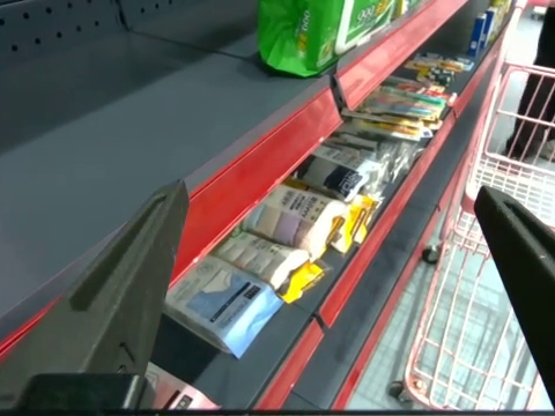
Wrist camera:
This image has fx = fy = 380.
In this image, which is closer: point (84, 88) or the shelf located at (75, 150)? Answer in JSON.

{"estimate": "shelf located at (75, 150)"}

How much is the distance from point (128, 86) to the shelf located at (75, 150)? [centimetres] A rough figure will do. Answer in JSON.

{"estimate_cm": 11}

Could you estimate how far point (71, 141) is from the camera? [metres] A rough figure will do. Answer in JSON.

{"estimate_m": 0.32}

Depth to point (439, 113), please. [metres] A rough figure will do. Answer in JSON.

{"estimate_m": 1.07}

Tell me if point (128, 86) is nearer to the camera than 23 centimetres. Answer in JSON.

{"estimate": false}

